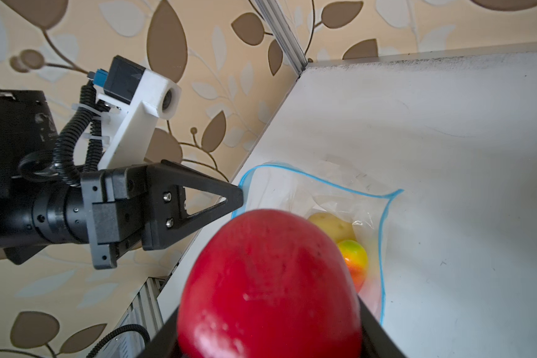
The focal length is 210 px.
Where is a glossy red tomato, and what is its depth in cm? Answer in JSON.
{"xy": [270, 299], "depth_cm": 5.3}
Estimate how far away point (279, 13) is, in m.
0.554
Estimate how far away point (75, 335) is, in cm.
49.6
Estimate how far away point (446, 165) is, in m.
0.290
